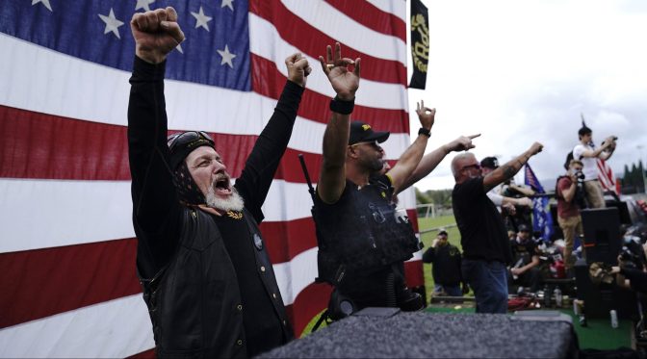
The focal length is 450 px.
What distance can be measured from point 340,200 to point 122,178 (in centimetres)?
122

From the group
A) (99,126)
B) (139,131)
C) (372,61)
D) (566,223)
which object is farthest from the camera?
(566,223)

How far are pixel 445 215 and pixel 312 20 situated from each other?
72188 millimetres

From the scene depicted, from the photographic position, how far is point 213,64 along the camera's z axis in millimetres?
3064

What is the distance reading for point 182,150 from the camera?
1.92 meters

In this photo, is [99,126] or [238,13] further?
[238,13]

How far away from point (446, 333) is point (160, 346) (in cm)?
106

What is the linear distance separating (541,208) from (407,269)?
24.7 feet

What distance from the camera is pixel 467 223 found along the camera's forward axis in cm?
417

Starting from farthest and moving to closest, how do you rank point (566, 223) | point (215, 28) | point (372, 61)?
point (566, 223) → point (372, 61) → point (215, 28)

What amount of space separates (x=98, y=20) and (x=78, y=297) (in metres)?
1.46

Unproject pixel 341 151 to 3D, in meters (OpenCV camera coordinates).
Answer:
(0.09, -0.14, 2.20)

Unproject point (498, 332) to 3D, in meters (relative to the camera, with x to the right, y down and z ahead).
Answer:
(0.35, 0.31, 0.89)

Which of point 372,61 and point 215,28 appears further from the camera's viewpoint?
point 372,61

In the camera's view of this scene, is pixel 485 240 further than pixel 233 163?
Yes

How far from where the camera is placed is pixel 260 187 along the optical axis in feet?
7.11

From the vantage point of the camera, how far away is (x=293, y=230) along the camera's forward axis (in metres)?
3.61

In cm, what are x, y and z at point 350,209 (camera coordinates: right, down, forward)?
(15, 16, 247)

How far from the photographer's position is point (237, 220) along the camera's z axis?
1.84m

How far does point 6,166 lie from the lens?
6.47 ft

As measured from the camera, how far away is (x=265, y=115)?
3.45m

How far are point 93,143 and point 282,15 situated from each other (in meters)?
2.03

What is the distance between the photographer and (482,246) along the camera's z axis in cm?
401
